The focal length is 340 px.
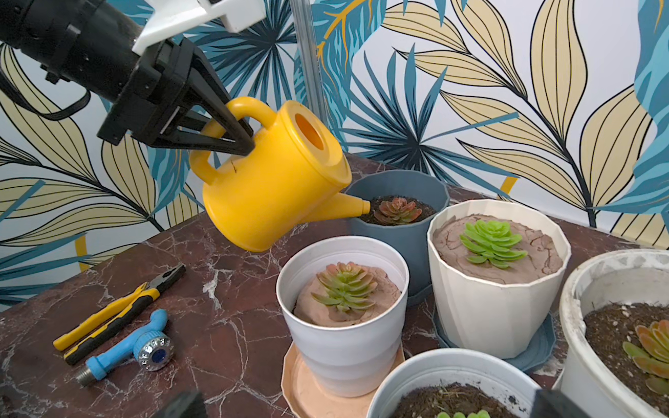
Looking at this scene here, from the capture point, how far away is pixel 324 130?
0.371 m

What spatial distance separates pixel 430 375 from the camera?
0.849 ft

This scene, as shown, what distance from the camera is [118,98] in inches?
9.51

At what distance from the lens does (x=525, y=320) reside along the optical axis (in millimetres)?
306

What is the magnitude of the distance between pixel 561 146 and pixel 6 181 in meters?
0.888

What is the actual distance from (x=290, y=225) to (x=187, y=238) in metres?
0.400

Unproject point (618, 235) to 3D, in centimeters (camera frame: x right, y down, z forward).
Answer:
(46.2, 3.9, 51.8)

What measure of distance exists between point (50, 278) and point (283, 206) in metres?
0.587

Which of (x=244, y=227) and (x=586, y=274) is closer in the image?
(x=586, y=274)

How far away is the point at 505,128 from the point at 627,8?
221 mm

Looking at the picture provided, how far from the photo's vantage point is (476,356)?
0.248m

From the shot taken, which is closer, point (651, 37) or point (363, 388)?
point (363, 388)

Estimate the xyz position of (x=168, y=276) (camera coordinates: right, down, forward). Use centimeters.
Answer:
(-25.4, 9.7, 56.3)

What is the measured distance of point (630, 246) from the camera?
46.5cm

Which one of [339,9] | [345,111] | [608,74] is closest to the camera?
[608,74]

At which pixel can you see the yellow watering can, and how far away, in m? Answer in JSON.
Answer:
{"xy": [277, 185], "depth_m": 0.321}

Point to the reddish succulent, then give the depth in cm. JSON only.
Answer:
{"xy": [397, 210], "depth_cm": 44.1}

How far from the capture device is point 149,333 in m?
0.450

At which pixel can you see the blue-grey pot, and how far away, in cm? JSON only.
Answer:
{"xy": [415, 233], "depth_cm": 38.3}

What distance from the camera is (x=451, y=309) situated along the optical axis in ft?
1.109
